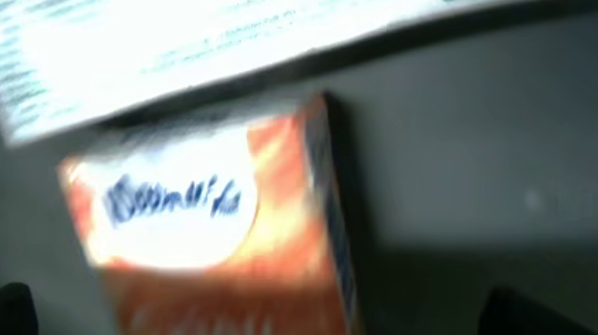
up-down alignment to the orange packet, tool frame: Up 2.5 centimetres.
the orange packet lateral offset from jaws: Left 0.9 centimetres.
